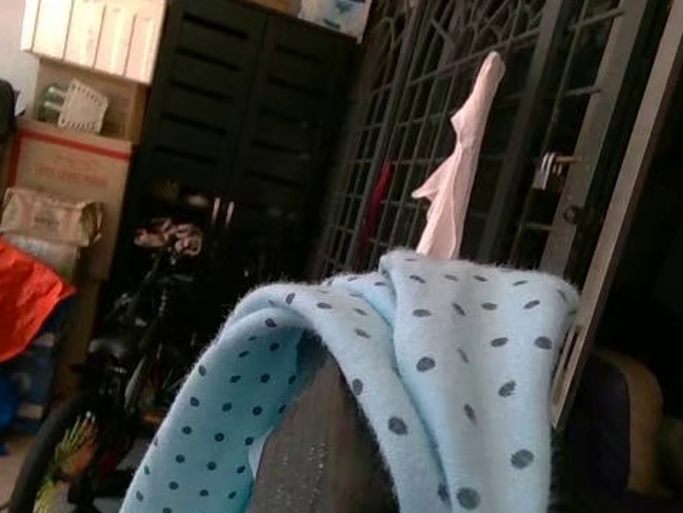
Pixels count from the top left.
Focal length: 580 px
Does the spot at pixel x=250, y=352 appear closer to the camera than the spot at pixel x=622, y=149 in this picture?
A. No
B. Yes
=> B
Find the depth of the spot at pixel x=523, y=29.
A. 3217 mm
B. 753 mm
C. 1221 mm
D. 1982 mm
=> C
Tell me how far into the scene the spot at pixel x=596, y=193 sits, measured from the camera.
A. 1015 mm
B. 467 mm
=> A
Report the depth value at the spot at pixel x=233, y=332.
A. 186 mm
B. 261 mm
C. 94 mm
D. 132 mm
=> C
